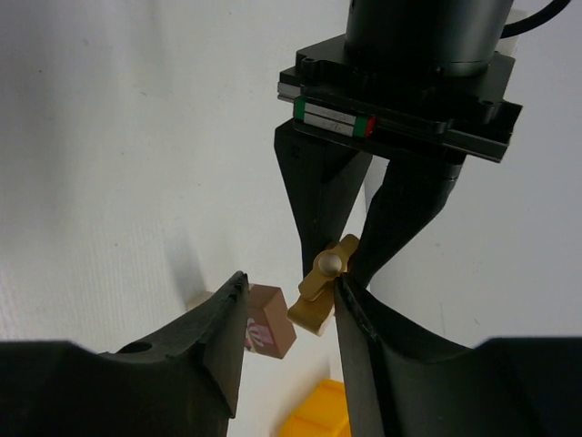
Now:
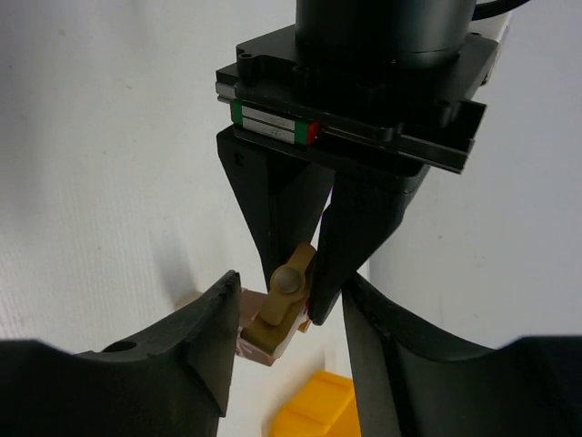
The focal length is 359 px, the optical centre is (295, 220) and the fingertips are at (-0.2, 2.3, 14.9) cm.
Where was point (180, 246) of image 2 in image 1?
[191, 246]
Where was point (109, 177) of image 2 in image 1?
[126, 177]
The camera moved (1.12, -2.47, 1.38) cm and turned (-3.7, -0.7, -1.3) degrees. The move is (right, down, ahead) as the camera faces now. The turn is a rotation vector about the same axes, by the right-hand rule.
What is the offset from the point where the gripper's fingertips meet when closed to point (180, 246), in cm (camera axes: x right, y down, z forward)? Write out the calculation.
In image 1: (191, 246)
Lens distortion: small
Corrected for the turn = (191, 246) rotated by (3.7, 0.7, 1.3) degrees = (196, 220)
Shift in y = 220 - 246 = -26 px
Pixels from centre = 220 - 220 = 0 px
Depth = (focal length * move down - pixels from centre * move ahead) / shift = (359 * (-2.47) - 0 * 1.38) / (-26) = (-886.73 - 0) / (-26) = -886.73 / (-26) = 34.1 cm
Right of the camera = (x - centre x) * depth / focal length = (180 - 295) * 34.1 / 359 = -10.9 cm
Down from the camera = (y - centre y) * depth / focal length = (246 - 220) * 34.1 / 359 = 2.5 cm
From the fingertips = (right, down, depth) - fingertips = (-10.9, 2.5, 34.1) - (-0.2, 2.3, 14.9) = (-10.7, 0.2, 19.2) cm
Would the fingertips close on that exact spot? no
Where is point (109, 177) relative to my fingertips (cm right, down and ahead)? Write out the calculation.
In image 1: (126, 177)
Lens distortion: small
Corrected for the turn = (126, 177) rotated by (3.7, 0.7, 1.3) degrees = (131, 150)
Shift in y = 150 - 177 = -27 px
Pixels from centre = 150 - 220 = -70 px
Depth = (focal length * move down - pixels from centre * move ahead) / shift = (359 * (-2.47) - (-70) * 1.38) / (-27) = (-886.73 - (-96.6)) / (-27) = -790.13 / (-27) = 29.3 cm
Right of the camera = (x - centre x) * depth / focal length = (109 - 295) * 29.3 / 359 = -15.2 cm
Down from the camera = (y - centre y) * depth / focal length = (177 - 220) * 29.3 / 359 = -3.5 cm
From the fingertips = (right, down, depth) - fingertips = (-15.2, -3.5, 29.3) - (-0.2, 2.3, 14.9) = (-15.0, -5.8, 14.4) cm
Would the fingertips close on that exact spot? no
